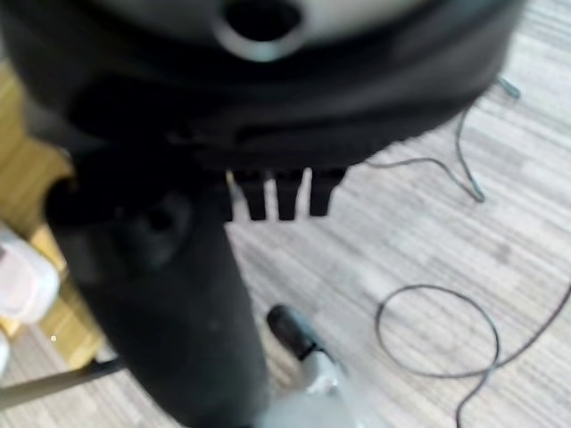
camera distance the surface at (29, 190) minus the surface at (162, 37): 0.35 metres
closer: the surface at (210, 386) or the surface at (134, 310): the surface at (134, 310)
camera distance difference the surface at (566, 358) vs the surface at (222, 287): 0.35 metres
distance between the surface at (134, 310) and the surface at (29, 190): 0.47 metres
distance camera to the surface at (177, 282): 0.07 metres
the surface at (222, 287) / the surface at (162, 37) distance: 0.06 metres
